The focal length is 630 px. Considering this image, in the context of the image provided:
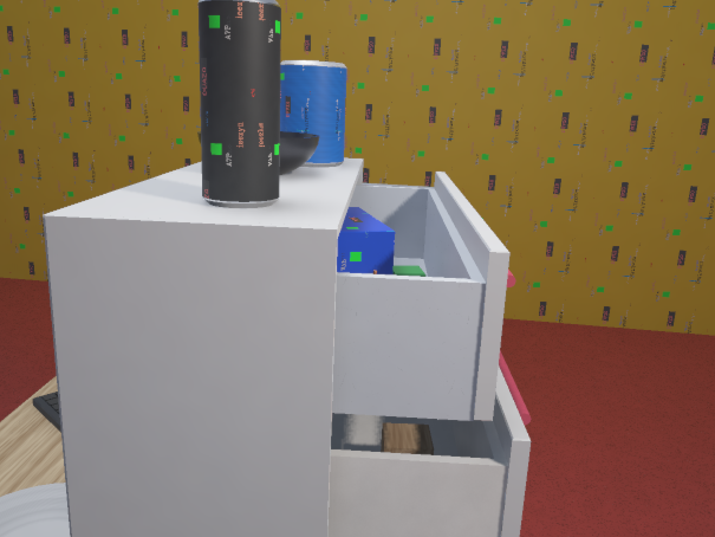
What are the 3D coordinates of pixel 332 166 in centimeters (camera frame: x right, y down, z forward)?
(-2.7, -11.3, 69.7)

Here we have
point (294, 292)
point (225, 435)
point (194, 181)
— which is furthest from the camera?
point (194, 181)

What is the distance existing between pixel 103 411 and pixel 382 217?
46.5 cm

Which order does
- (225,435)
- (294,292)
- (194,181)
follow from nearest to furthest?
(294,292)
(225,435)
(194,181)

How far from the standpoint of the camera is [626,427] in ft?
8.19

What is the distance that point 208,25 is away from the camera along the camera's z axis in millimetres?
394

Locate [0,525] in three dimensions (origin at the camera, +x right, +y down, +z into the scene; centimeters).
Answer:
(-37.0, 26.6, 65.9)

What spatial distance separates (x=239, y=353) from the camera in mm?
388

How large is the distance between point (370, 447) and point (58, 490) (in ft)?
1.20

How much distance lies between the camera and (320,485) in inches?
16.12

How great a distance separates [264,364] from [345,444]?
24.4 centimetres

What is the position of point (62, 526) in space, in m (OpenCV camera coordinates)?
(-0.311, 0.271, 0.669)

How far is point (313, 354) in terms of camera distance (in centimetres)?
38.6

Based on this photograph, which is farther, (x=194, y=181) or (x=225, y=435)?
(x=194, y=181)

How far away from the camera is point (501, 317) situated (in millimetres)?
388

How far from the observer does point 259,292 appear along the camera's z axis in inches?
14.87

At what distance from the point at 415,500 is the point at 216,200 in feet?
0.79

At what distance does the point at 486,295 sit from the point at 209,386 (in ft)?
0.59

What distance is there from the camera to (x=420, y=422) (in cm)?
64.9

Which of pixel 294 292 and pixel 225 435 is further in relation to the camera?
pixel 225 435

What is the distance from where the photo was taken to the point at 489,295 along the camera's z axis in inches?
15.13

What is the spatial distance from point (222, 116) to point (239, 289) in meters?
0.11
